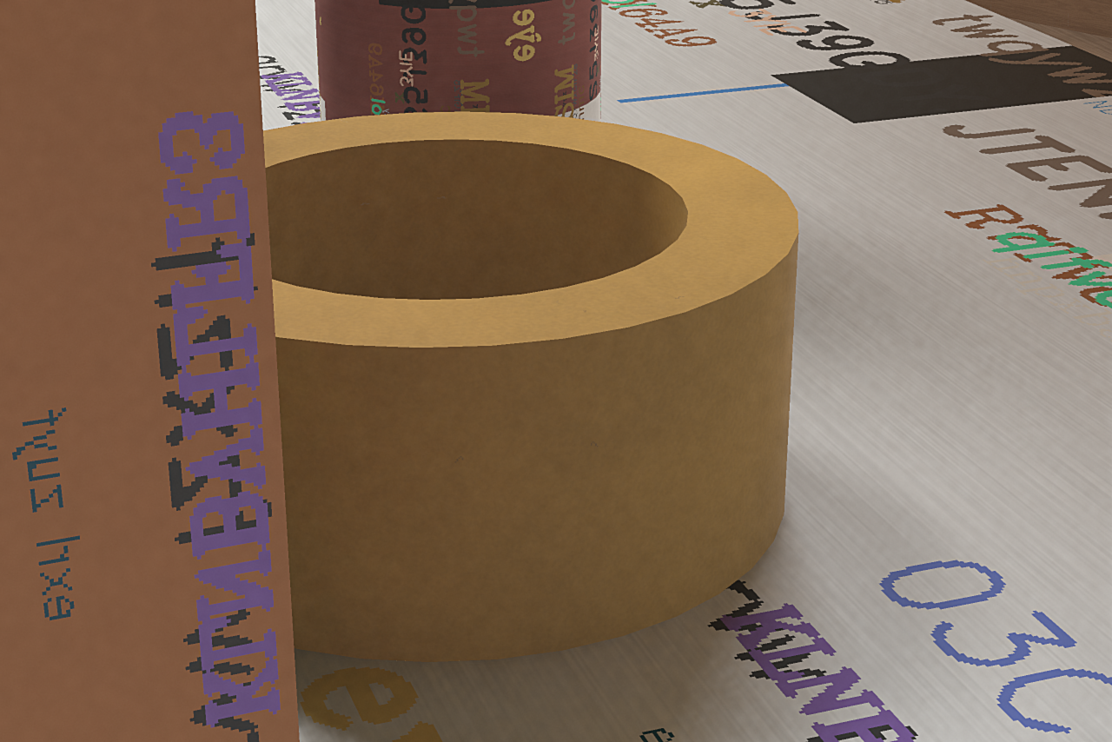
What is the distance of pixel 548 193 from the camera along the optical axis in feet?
1.144

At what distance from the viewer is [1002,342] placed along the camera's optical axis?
0.389 metres

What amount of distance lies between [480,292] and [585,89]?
104 mm

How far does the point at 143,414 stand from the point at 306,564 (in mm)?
109

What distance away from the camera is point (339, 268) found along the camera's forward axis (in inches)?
13.84

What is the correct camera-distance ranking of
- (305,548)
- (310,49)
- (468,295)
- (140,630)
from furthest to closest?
1. (310,49)
2. (468,295)
3. (305,548)
4. (140,630)

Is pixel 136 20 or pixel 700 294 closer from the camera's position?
pixel 136 20

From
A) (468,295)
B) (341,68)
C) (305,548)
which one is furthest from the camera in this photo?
(341,68)

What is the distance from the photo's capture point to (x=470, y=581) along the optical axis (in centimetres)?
27.8

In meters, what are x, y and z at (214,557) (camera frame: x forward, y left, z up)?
(0.180, 0.031, -0.017)

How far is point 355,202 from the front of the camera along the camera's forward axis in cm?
34.9

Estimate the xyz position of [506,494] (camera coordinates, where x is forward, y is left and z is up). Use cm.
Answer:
(27.3, 0.7, -1.7)

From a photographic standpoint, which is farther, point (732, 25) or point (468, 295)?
point (732, 25)

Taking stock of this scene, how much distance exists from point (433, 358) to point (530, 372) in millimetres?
13

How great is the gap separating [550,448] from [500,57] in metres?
0.177

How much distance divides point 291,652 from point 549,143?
0.174m

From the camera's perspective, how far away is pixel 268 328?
0.571 feet

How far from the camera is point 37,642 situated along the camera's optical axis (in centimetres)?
17.7

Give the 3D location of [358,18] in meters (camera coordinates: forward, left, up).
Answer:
(0.433, 0.043, 0.076)

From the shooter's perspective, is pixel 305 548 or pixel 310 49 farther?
pixel 310 49

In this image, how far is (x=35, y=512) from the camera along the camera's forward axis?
0.172m

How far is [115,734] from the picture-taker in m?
0.183

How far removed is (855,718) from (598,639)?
3.9 cm
